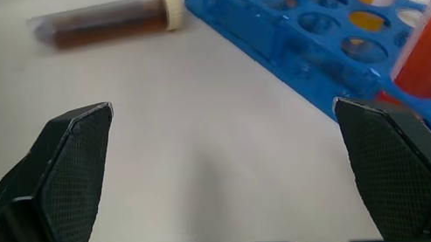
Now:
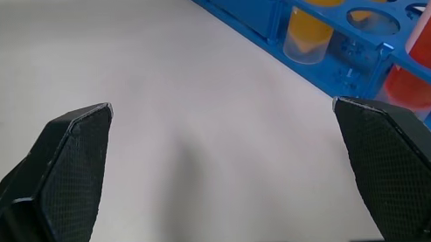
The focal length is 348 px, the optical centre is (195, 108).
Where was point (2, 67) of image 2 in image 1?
[34, 82]
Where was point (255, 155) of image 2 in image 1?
[256, 167]
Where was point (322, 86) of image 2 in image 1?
[319, 105]
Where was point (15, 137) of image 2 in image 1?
hidden
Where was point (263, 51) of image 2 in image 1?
[267, 72]
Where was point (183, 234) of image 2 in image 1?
[191, 233]
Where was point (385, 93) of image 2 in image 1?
hidden
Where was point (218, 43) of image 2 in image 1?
[226, 63]
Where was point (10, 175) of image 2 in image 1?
on the gripper
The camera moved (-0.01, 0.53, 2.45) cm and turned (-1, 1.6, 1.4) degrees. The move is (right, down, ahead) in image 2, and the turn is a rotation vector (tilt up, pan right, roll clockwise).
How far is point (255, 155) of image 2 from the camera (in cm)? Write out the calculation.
Match in image 1: (256, 167)
Lens distortion: small
With the camera's turn undone = (256, 167) rotated by (1, -1.6, -1.4) degrees = (247, 159)
Parallax in x = 247 − 255 = -8 px, too small to triangulate
Depth ≈ 16.8 cm
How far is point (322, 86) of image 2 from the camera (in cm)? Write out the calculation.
Match in image 1: (319, 105)
Lens distortion: small
With the camera's turn undone = (319, 105) rotated by (1, -1.6, -1.4) degrees = (308, 96)
Parallax in x = 308 − 322 = -14 px
Pixels from centre = 308 − 195 = 113 px
Depth = (focal length × move right − pixels from centre × move ahead) / parallax = (348 × (-0.01) − 113 × 2.45) / (-14) = (-3.48 − 276.85) / (-14) = -280.33 / (-14) = 20.0 cm
